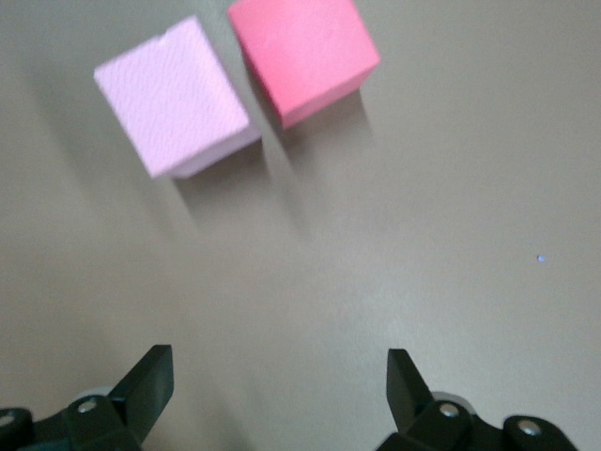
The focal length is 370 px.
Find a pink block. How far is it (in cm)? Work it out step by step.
Pixel: (177, 98)
Edge pixels: (126, 131), (226, 76)
Span in pixels = √((226 − 126)² + (131 − 76)²) = 114 px
Real span ≈ 5.9 cm
Distance = focal length × real span ÷ span in pixels = 370 × 5.9 ÷ 114 = 19.1 cm
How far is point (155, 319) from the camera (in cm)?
26.8
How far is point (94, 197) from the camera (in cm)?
25.3
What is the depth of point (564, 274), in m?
0.273
